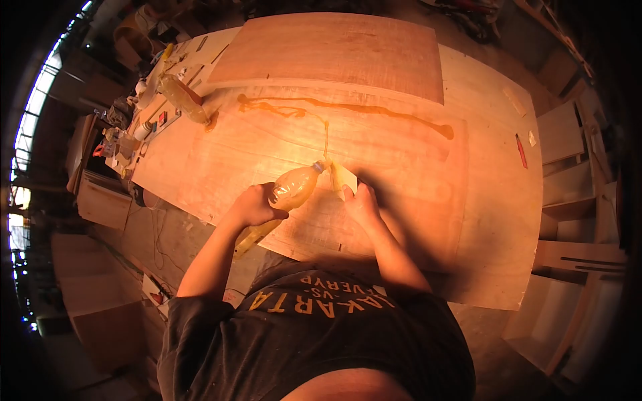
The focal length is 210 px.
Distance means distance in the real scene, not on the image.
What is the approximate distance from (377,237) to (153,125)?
1408mm

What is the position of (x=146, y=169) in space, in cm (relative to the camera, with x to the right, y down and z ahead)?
(-104.6, -19.8, 91.3)

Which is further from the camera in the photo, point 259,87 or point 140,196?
point 140,196

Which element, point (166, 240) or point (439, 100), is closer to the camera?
point (439, 100)

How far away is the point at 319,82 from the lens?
767 millimetres

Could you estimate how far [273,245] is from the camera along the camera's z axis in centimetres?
71.6

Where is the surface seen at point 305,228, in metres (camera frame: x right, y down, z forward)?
(-0.045, 0.090, 0.701)

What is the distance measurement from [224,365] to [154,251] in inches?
100.39

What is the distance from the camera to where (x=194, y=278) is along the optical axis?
0.319 metres

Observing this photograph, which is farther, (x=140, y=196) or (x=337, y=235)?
(x=140, y=196)

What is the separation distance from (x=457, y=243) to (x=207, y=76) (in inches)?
57.86

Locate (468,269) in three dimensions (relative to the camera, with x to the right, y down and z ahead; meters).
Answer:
(0.553, 0.248, 0.581)

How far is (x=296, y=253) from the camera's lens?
703 mm

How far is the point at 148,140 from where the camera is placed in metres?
0.940

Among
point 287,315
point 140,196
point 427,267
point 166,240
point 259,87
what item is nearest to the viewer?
point 287,315

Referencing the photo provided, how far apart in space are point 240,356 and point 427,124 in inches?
33.39

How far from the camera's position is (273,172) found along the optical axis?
745 millimetres

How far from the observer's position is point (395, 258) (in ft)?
1.381

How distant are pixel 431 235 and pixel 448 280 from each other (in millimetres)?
190

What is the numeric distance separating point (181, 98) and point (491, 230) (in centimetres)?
139.9

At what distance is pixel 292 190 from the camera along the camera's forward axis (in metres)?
0.466

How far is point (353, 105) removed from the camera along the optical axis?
72.2 centimetres

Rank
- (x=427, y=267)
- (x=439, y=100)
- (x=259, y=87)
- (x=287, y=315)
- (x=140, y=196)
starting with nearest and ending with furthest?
(x=287, y=315), (x=427, y=267), (x=439, y=100), (x=259, y=87), (x=140, y=196)
